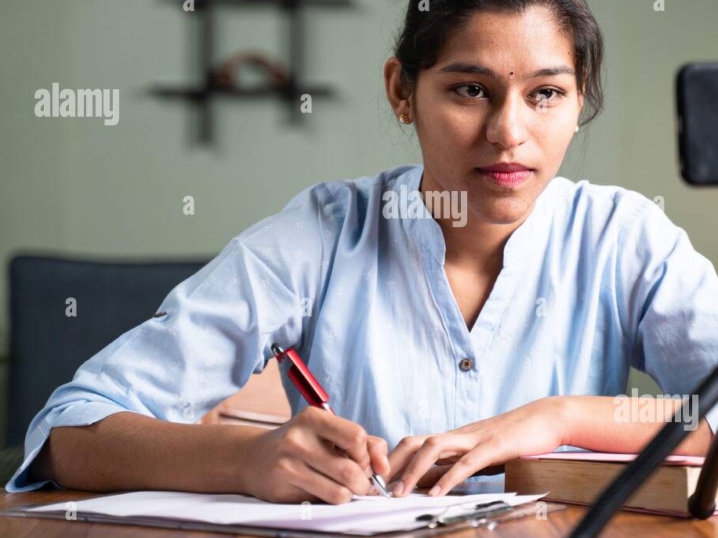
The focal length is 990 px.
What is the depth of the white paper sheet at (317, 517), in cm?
77.0
